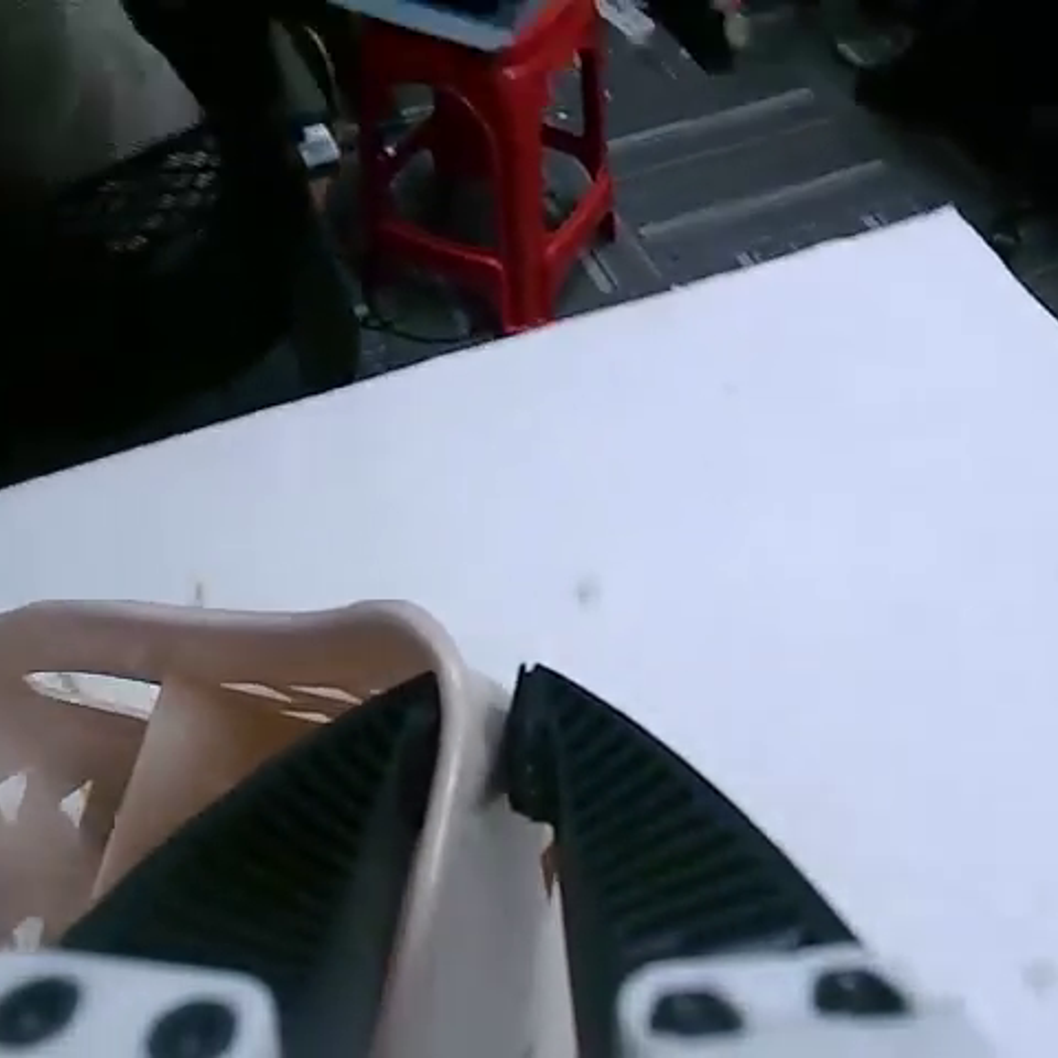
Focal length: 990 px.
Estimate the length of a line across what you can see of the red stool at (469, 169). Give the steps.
Actual size ≈ 36.0 cm
Opposite edges: (363, 175), (605, 162)
Size in pixels = √((605 − 363)² + (175 − 162)²) = 242 px
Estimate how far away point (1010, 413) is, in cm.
48.7
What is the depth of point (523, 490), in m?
0.47
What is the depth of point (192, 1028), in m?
0.07
